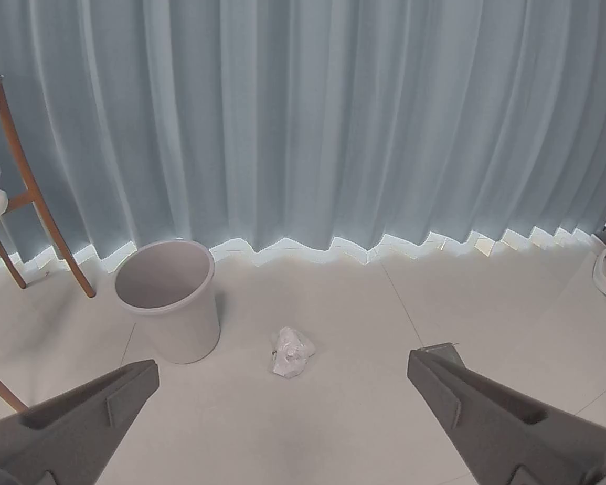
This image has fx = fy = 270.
Operator: Hey, which is nearer the camera, the point at (406, 93) or the point at (529, 186)? Answer in a sentence.
Robot: Between the point at (406, 93) and the point at (529, 186), the lens is nearest to the point at (406, 93).
Operator: depth of the point at (205, 378)
Roughly is fine. Answer in a sentence.
Robot: The camera depth at the point at (205, 378) is 572mm.
Operator: Which is nearer in depth, the point at (282, 397) or the point at (214, 165)? Answer in a sentence.
Robot: In this photo, of the point at (282, 397) and the point at (214, 165), the one closer to the camera is the point at (282, 397).
Operator: How far away does the point at (65, 364) sit from the point where this was shot? Roughly is fine. Answer in a sentence.
Robot: The point at (65, 364) has a depth from the camera of 529mm.
Operator: How long would a straight line from the point at (529, 186) to the point at (406, 93) be? Roughly is fine. Answer in a sentence.
Robot: From the point at (529, 186) to the point at (406, 93) it is 644mm.
